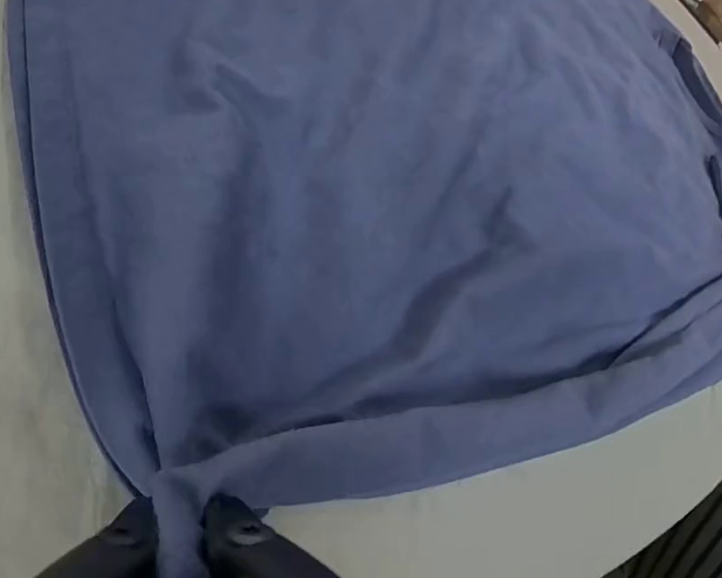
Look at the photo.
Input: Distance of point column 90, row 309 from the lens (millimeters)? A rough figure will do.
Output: 150
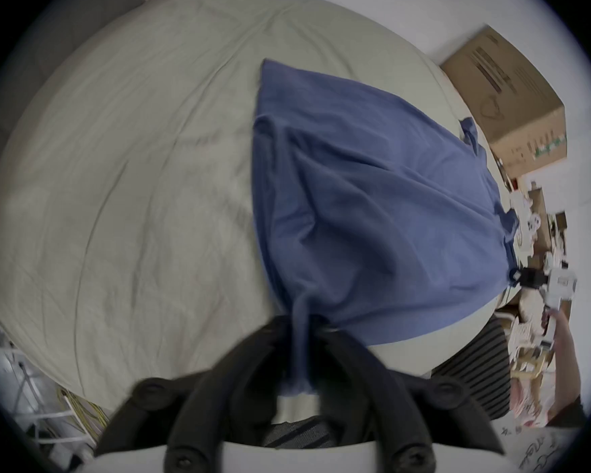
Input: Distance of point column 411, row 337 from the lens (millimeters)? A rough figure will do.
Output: 163
